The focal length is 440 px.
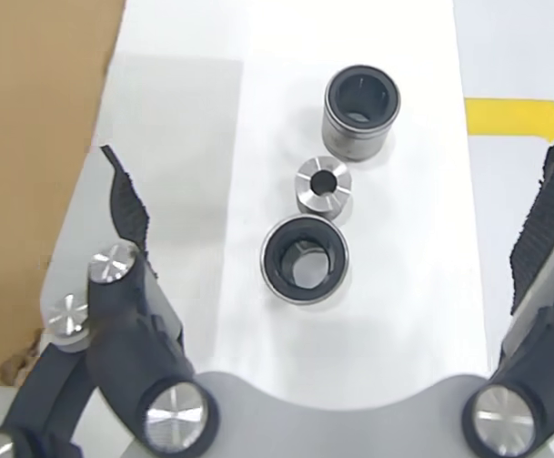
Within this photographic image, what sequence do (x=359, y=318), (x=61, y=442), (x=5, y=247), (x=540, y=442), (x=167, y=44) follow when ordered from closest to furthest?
(x=540, y=442), (x=61, y=442), (x=5, y=247), (x=359, y=318), (x=167, y=44)

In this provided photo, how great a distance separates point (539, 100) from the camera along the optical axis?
37.02 inches

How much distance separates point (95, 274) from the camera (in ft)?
0.30

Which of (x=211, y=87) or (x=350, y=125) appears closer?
(x=350, y=125)

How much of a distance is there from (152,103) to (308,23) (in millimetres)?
147

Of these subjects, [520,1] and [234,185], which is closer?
[234,185]

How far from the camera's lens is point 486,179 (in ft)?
3.04

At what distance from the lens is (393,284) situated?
32.4 cm

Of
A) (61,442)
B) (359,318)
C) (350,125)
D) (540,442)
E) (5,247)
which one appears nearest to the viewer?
(540,442)

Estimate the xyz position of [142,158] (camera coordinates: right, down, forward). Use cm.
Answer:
(-10.5, -5.4, 35.5)

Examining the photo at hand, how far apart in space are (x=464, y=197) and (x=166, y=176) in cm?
23.0

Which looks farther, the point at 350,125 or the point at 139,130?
the point at 139,130

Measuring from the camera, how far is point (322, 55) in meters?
0.35

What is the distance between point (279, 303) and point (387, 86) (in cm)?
16.9

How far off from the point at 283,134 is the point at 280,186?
42 mm

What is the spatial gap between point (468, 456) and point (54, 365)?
7.3 centimetres

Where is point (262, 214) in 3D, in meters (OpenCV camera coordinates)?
(-0.013, -0.011, 0.341)

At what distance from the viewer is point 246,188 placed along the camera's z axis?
345 millimetres

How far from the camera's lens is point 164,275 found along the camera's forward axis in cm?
34.1

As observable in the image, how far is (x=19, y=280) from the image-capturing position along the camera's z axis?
0.17 m

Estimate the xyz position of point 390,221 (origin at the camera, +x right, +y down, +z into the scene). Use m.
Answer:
(0.083, -0.004, 0.330)

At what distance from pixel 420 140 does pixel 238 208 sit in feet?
0.50

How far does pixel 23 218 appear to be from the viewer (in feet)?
0.57
